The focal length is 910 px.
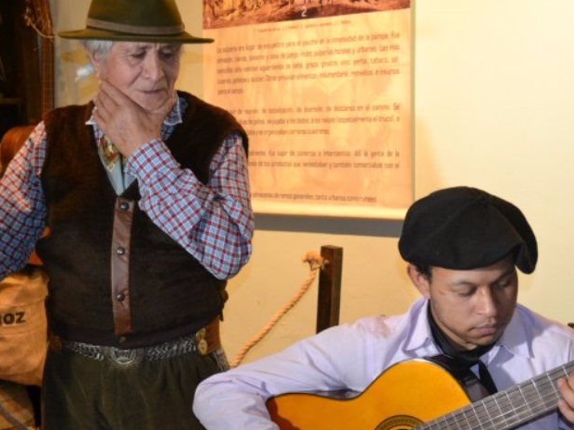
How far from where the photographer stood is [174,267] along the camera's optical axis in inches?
79.9

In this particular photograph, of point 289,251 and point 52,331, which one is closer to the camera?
point 52,331

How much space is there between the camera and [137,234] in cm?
201

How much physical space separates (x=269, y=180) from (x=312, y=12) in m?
0.64

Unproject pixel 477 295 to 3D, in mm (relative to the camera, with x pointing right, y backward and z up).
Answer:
(377, -1798, -159)

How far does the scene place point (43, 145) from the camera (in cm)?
214

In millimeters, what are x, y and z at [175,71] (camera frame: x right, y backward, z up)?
(-257, -2091, 331)

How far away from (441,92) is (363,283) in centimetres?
74

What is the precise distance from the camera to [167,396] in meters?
2.05

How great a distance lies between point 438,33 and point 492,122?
35cm

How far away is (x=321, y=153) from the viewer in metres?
3.26

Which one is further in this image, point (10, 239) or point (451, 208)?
point (10, 239)

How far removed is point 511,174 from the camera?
9.41 ft

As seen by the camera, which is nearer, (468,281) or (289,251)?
(468,281)

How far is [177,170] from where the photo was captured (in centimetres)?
190

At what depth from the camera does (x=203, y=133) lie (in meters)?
2.11

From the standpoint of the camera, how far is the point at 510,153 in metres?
2.86

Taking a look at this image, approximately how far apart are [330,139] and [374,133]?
184 mm

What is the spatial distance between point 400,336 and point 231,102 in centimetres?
174

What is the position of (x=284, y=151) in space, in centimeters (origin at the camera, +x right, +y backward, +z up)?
(-1, -337, 24)

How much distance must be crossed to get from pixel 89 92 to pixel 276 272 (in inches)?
48.6

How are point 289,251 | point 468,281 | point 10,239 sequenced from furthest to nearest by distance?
1. point 289,251
2. point 10,239
3. point 468,281

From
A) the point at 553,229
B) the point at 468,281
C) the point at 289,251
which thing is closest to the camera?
the point at 468,281
